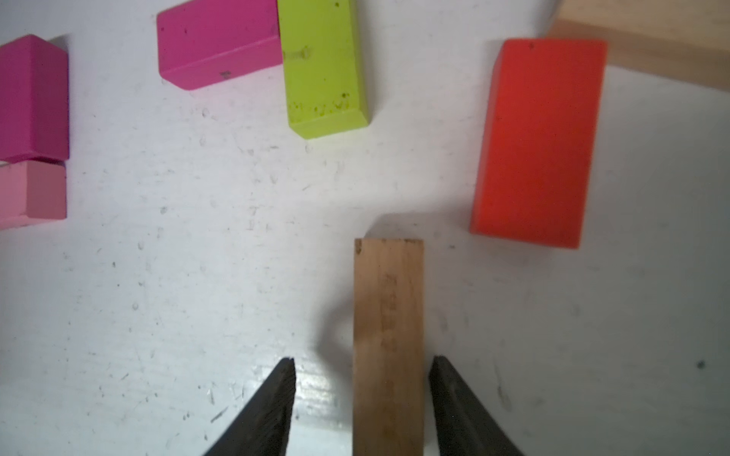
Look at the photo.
Question: What is the depth value of the wood bar @ (389, 315)?
A) 15 inches
B) 2 inches
C) 7 inches
D) 3 inches
Answer: D)

Question: What translation, sideways and vertical only, points the jaws at the wood bar @ (389, 315)?
A) right by 0 inches / up by 1 inch
B) right by 0 inches / down by 1 inch
Answer: A)

